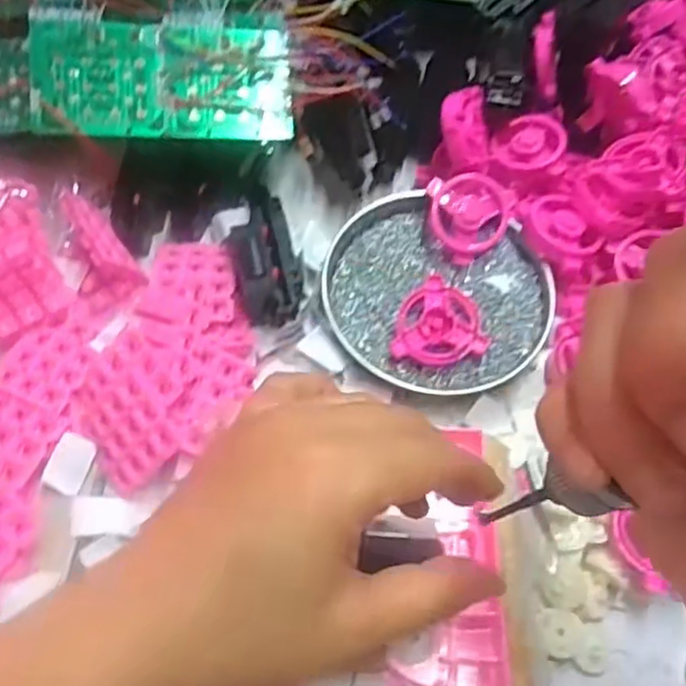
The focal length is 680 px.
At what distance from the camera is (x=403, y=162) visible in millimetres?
476

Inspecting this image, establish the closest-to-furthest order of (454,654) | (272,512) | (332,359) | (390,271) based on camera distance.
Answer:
1. (272,512)
2. (454,654)
3. (332,359)
4. (390,271)

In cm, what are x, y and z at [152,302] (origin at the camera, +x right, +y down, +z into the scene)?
(-10.9, -2.3, 38.7)

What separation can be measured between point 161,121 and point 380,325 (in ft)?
0.574

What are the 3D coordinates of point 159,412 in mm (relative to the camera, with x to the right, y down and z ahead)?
(-93, 35, 342)

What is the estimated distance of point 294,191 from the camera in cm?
45.8

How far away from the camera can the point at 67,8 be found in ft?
1.274

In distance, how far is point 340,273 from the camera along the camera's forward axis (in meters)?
0.425

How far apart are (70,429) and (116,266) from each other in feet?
0.312

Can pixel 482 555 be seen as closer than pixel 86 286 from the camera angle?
Yes

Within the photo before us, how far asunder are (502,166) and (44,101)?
28.1cm

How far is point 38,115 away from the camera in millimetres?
376

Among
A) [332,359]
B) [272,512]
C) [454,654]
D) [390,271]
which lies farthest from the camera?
[390,271]

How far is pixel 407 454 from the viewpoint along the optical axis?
0.209m

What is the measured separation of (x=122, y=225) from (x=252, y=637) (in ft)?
0.992

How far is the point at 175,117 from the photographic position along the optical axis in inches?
15.42

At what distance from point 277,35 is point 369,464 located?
0.317 m

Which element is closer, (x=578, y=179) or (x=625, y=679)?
(x=625, y=679)

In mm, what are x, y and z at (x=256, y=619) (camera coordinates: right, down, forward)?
(-24, 75, 184)

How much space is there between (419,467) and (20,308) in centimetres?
27.1

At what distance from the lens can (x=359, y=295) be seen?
424mm

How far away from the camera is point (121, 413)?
348mm
